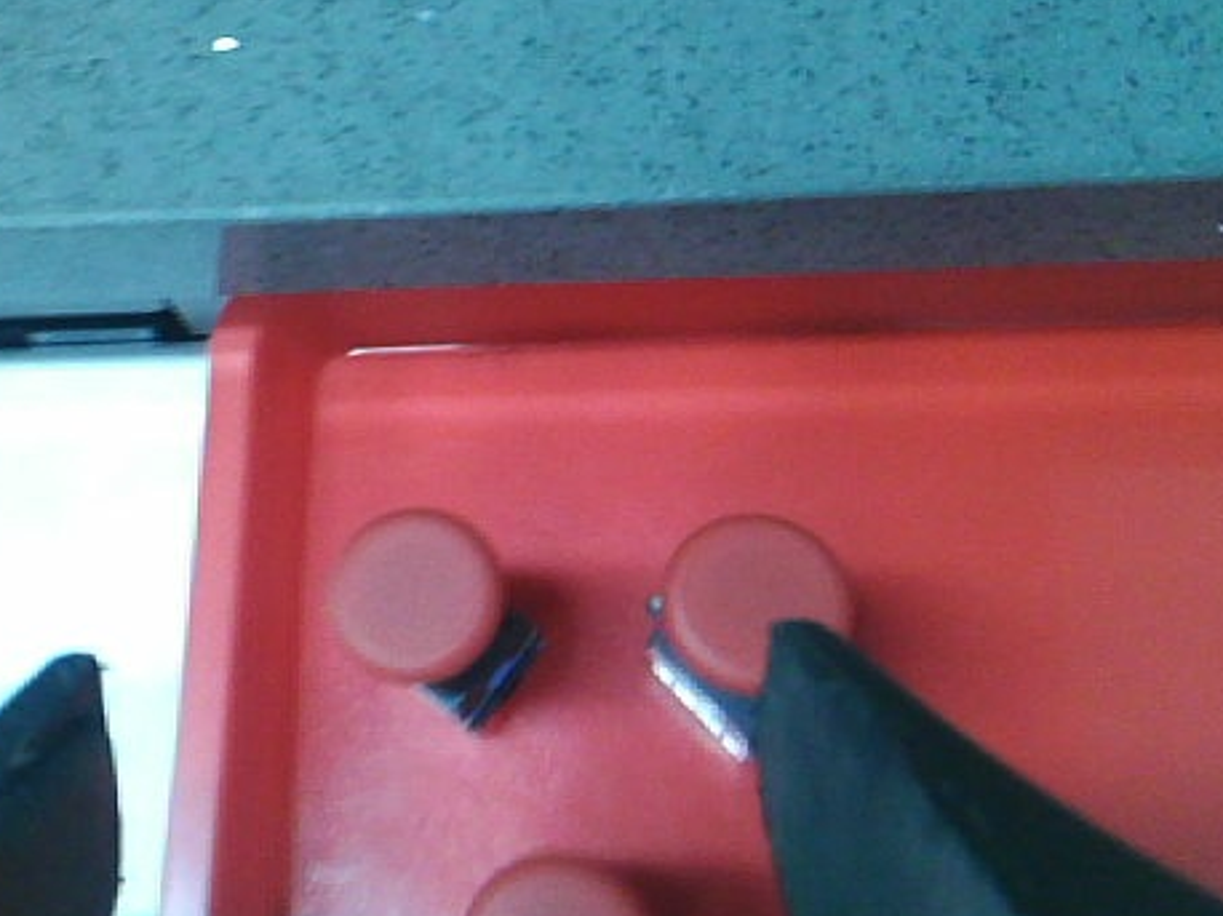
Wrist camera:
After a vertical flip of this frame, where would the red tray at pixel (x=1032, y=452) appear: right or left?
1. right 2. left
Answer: 1
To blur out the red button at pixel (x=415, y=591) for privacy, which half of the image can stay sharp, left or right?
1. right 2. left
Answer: 1
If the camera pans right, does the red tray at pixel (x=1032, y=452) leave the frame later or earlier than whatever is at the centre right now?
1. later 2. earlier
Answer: 1
